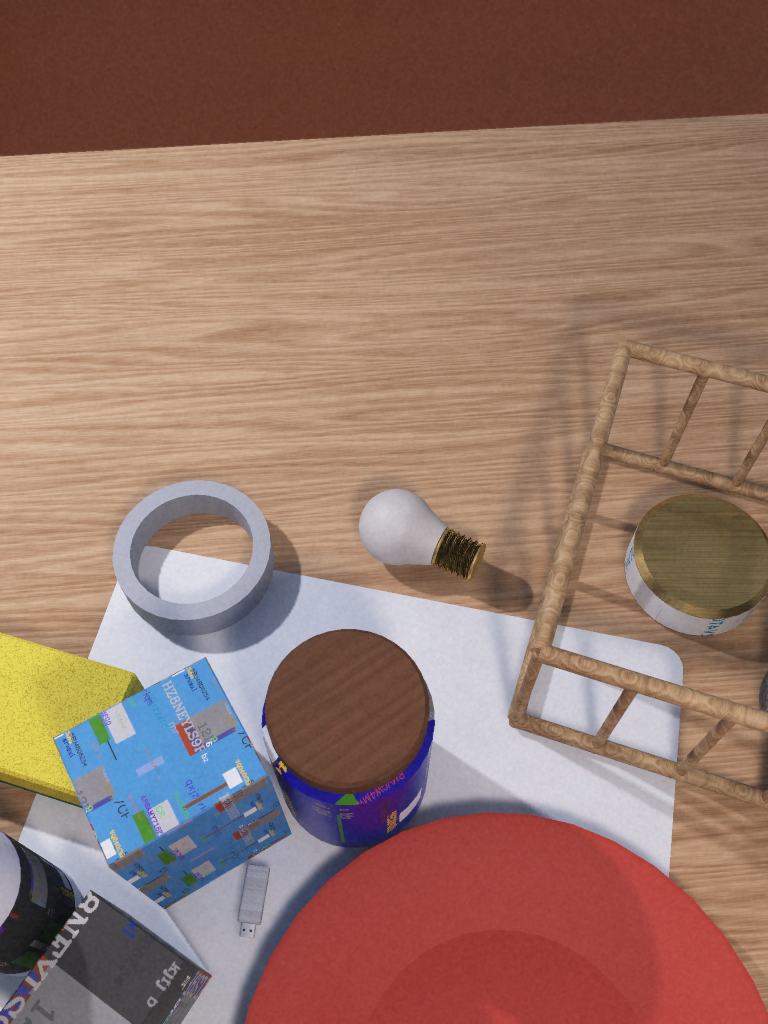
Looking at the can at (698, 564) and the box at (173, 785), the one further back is the can.
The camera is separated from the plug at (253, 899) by 21.0 in.
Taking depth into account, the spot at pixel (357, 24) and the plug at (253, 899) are 81.9 in apart.
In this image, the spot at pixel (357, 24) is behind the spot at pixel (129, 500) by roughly 59.8 in.
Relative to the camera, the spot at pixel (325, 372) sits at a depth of 28.1 in.
